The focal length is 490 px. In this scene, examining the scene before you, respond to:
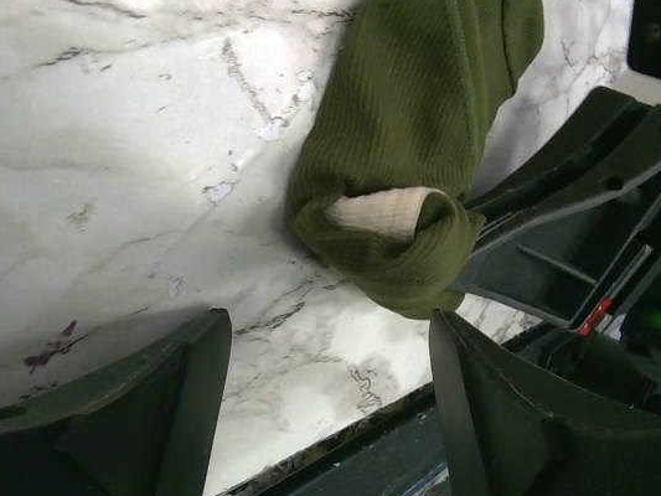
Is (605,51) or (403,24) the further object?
(605,51)

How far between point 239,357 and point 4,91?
10.2 centimetres

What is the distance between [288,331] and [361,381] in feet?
0.206

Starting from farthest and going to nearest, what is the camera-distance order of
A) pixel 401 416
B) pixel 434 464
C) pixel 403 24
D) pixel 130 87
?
pixel 434 464, pixel 401 416, pixel 403 24, pixel 130 87

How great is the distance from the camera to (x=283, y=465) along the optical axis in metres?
0.204

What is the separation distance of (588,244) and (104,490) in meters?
0.196

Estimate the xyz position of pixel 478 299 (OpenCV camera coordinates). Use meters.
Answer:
(0.090, 0.031, 0.292)

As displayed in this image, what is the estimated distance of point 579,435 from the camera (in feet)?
0.180

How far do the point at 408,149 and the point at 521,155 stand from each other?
0.141 meters

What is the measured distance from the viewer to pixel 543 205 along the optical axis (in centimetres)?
19.0

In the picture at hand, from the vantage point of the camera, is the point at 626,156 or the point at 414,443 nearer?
the point at 626,156

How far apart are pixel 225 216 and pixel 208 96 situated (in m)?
0.034

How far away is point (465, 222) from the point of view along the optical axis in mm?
161

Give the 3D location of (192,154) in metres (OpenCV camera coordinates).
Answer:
(-0.037, -0.025, 0.132)

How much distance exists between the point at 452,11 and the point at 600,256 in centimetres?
11.9

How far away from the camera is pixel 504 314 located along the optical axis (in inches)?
13.01

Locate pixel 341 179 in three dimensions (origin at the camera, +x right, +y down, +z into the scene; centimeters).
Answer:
(0.4, -2.2, 15.5)

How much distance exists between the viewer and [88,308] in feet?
0.407

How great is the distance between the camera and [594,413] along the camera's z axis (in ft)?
0.226

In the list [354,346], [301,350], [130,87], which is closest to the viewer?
[130,87]

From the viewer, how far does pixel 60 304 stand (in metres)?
0.119

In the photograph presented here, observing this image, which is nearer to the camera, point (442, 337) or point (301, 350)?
point (442, 337)

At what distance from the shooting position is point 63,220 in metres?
0.114
